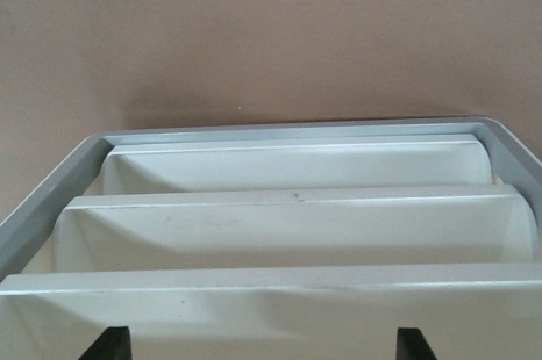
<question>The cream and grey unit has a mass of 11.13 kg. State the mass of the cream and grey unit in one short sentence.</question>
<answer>The cream and grey unit has a mass of 11.13 kg.</answer>
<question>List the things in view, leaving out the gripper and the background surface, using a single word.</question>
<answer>Rack</answer>
<question>Need the left-right offset of the cream fronts near (289, 301) wrt the fingertips. Write numbers in words.</question>
<answer>Right: one centimetre.</answer>
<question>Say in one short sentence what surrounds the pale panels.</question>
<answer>The pale panels are inside a grey frame with rounded corners.</answer>
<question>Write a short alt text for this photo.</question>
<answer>Cream slanted panels in a grey frame against a plain brown surface, with two black gripper tips at the bottom edge.</answer>
